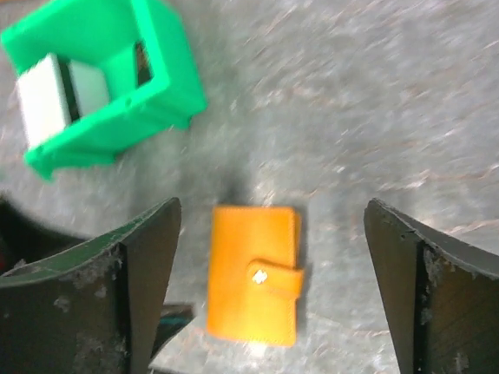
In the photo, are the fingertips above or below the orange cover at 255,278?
Above.
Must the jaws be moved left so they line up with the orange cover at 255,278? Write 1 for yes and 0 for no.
1
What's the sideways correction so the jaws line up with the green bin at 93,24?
Left 15.9 centimetres.
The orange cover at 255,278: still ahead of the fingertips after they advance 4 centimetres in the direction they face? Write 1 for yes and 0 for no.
0
